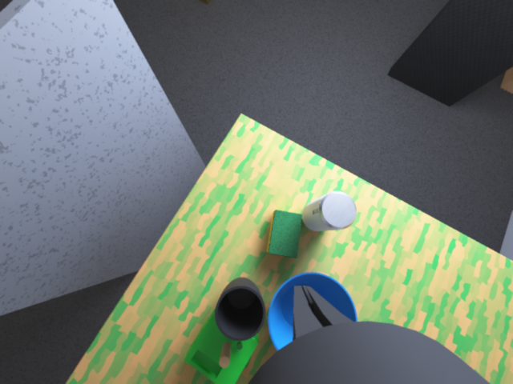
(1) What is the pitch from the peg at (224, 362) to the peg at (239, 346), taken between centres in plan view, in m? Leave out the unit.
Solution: 0.023
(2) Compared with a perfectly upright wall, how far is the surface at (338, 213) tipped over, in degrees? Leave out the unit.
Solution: 90
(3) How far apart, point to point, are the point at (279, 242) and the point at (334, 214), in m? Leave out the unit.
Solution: 0.129
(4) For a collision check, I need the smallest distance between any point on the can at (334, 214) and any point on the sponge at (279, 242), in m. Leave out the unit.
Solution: 0.007
